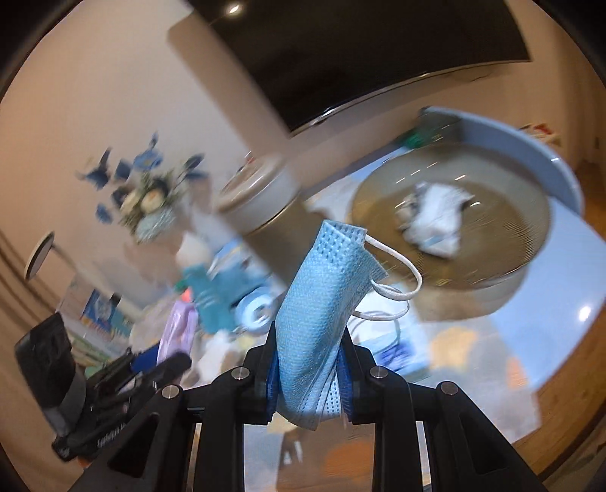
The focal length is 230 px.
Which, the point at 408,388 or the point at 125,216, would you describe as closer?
the point at 408,388

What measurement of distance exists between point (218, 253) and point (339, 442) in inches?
21.81

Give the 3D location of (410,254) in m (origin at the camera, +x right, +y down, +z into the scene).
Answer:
(0.140, -0.018, 0.290)

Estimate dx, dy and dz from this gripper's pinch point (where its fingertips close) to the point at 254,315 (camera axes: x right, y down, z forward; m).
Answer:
(-0.081, 0.039, 0.228)

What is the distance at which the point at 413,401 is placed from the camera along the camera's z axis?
2.48 inches

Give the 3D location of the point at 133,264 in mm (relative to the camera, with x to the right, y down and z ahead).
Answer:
(-531, -11, 581)

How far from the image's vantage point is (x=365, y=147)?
530 mm

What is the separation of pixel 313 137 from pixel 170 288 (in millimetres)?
619

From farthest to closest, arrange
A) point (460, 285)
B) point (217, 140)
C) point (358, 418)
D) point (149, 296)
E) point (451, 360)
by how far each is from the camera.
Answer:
point (149, 296) → point (217, 140) → point (460, 285) → point (451, 360) → point (358, 418)

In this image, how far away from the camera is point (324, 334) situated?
7.8cm

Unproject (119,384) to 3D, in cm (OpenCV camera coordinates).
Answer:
(-16.1, 10.2, 13.5)

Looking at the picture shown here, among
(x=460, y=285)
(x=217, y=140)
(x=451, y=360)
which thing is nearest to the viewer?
(x=451, y=360)

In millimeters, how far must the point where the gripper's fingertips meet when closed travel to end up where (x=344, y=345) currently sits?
39

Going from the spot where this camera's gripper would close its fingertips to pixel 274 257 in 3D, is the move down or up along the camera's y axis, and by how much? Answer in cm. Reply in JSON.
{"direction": "up", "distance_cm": 4.5}

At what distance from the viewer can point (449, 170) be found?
312 mm

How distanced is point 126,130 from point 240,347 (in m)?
0.547

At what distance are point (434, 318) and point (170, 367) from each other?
251 millimetres

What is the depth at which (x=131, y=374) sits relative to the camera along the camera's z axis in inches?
5.78

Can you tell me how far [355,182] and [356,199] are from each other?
18.0 centimetres

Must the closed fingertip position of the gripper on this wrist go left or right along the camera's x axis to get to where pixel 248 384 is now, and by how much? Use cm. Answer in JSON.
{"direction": "left", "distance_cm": 2.1}

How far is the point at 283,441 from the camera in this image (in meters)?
0.213

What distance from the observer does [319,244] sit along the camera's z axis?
0.273 feet

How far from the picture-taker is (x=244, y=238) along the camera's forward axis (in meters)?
0.187

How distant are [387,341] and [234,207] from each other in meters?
0.161

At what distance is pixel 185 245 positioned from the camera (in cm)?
50.2

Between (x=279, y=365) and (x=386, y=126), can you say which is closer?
(x=279, y=365)

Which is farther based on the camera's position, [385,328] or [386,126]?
[386,126]
